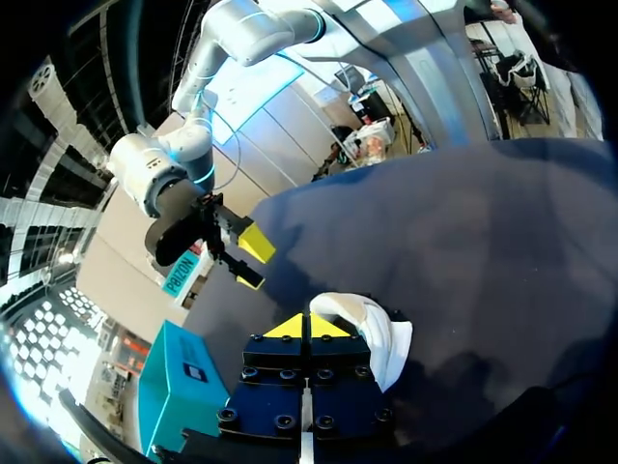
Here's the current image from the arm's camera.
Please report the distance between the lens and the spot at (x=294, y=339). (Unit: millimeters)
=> 85
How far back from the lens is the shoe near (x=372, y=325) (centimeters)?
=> 15.7
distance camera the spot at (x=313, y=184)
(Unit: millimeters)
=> 677
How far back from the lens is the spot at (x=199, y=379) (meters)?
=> 0.304
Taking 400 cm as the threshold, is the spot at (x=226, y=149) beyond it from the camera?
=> No.
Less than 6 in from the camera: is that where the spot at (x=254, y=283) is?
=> No.
